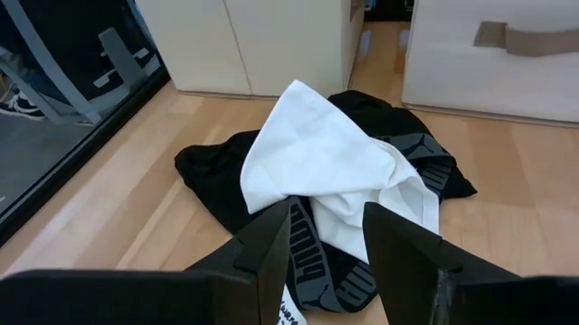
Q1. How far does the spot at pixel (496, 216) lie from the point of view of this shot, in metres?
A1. 0.273 m

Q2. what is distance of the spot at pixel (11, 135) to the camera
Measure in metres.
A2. 2.053 m

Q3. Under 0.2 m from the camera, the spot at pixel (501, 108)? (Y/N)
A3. N

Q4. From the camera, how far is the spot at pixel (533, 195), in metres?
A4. 0.284 m

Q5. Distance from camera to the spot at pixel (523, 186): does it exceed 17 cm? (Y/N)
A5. Y

